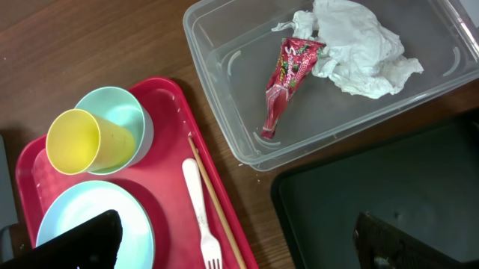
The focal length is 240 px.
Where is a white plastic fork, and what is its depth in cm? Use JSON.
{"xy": [210, 243], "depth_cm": 31.2}
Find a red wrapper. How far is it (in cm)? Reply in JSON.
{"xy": [300, 49], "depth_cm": 30.9}
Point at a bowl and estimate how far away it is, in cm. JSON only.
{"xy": [110, 103], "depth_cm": 35.3}
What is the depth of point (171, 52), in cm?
37.5
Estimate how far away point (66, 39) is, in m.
0.42
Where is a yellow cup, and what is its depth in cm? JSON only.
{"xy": [90, 144], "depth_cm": 32.6}
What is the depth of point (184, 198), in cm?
33.4
